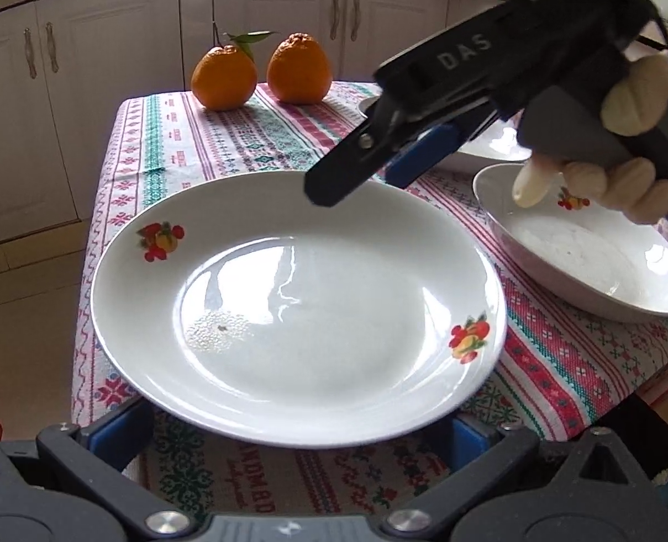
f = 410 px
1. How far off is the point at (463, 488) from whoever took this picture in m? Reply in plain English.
Around 0.069 metres.
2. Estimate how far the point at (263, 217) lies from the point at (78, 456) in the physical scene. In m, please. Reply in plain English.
About 0.186 metres.
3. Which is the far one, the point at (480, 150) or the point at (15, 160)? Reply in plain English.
The point at (15, 160).
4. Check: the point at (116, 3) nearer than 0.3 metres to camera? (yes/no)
No
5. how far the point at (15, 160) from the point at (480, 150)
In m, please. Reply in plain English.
About 1.139 metres apart.
